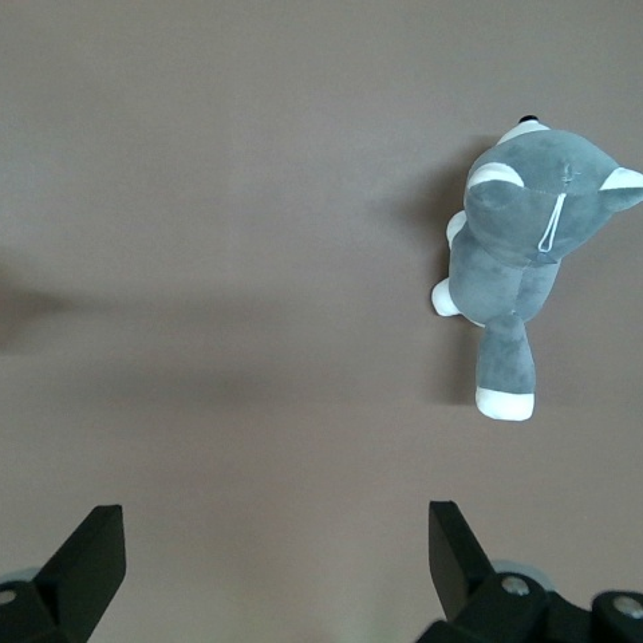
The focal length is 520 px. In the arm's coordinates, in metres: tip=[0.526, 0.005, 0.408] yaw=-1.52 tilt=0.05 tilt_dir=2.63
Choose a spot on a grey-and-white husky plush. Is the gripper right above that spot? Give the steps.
Grey-and-white husky plush: at (544, 188)
Where the gripper would land: (308, 317)
Gap right in the image: about 0.187 m
Gap up in the image: about 0.122 m
Image right, in the arm's axes = (cos(yaw), sin(yaw)) = (cos(-1.52), sin(-1.52)) = (0.051, -0.999)
Image up, in the arm's axes = (-sin(yaw), cos(yaw)) = (0.999, 0.051)
Move = gap right * image right + gap up * image up = 0.187 * (0.051, -0.999) + 0.122 * (0.999, 0.051) = (0.131, -0.181) m
Target = tip + move = (0.526, 0.005) + (0.131, -0.181) = (0.657, -0.176) m
Distance to move = sqrt(0.131^2 + (-0.181)^2) = 0.223 m
Lined up (within 0.02 m)? 0.223 >= 0.02, so no
